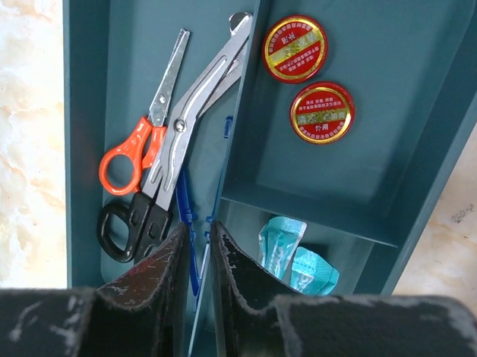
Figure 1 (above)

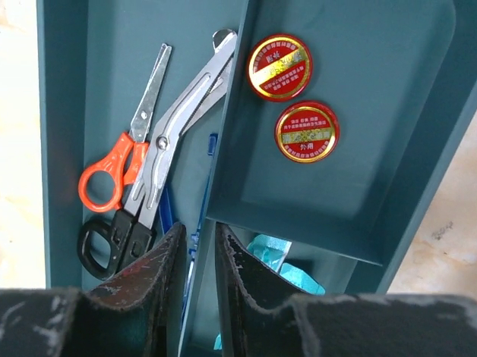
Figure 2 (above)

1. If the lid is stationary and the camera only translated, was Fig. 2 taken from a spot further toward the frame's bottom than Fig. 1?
no
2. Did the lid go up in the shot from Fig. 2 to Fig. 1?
yes
